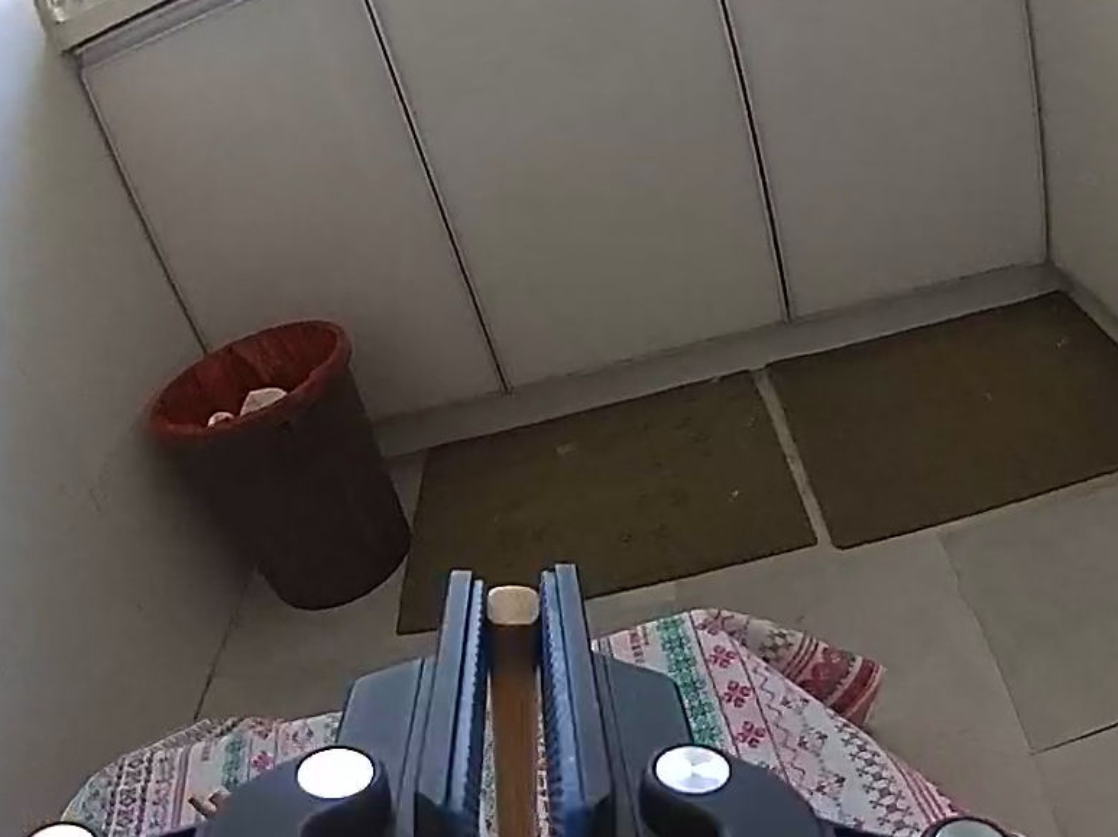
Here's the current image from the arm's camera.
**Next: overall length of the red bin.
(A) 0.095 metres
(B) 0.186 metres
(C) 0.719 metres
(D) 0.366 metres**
(D)

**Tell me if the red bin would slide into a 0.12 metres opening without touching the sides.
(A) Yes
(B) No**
(B)

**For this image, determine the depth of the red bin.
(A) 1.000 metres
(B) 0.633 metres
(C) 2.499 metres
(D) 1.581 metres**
(A)

